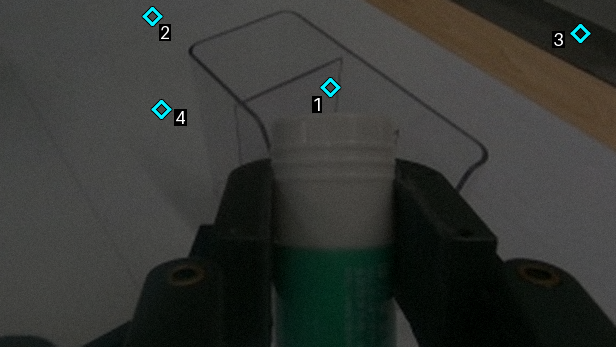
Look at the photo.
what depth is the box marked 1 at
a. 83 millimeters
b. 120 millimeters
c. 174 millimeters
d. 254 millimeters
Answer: d.
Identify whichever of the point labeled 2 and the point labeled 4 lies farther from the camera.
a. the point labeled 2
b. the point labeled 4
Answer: a.
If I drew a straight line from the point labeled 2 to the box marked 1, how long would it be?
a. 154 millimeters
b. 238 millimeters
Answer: b.
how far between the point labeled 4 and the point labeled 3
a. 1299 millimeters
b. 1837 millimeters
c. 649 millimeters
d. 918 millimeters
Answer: b.
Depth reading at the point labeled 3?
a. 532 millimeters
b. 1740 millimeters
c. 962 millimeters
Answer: b.
